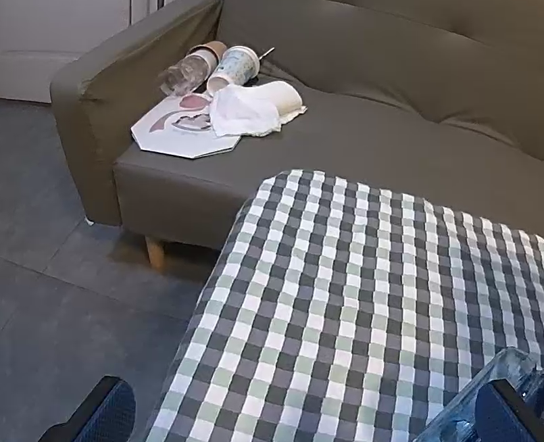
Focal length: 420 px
What is the depth separation between the surface at x=261, y=199 and the grey sofa at x=387, y=57, the farther of the two? Use a full sentence. -> Along the optical axis, the grey sofa at x=387, y=57 is offset behind the surface at x=261, y=199 by 62.5 cm.
